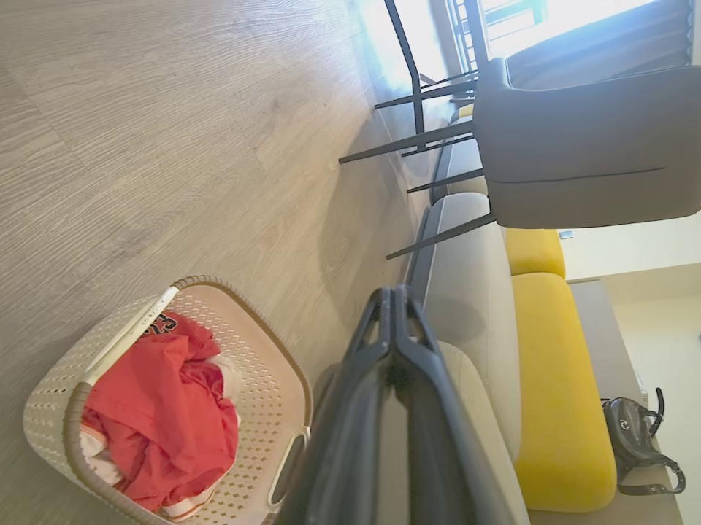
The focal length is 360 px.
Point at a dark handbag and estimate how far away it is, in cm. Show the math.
Pixel: (638, 445)
Endpoints: (636, 402), (654, 494)
Span in the image = √((654 − 636)² + (494 − 402)²) = 94 px
Physical span ≈ 40.7 cm
Distance = focal length × physical span ÷ span in the image = 360 × 40.7 ÷ 94 = 155.9 cm
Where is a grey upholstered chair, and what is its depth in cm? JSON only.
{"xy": [594, 146], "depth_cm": 87.3}
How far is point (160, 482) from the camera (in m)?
0.387
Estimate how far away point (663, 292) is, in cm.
254.0
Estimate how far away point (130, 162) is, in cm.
49.9
